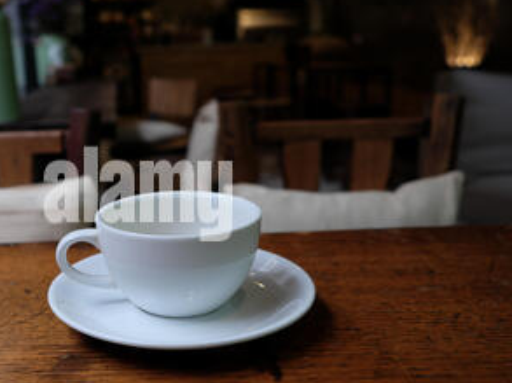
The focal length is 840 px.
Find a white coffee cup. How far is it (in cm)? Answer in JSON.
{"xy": [172, 249], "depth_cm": 47.1}
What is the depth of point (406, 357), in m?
0.48
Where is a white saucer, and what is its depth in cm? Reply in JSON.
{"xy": [208, 331], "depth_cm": 48.5}
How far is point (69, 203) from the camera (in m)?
0.69
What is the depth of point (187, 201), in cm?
53.9
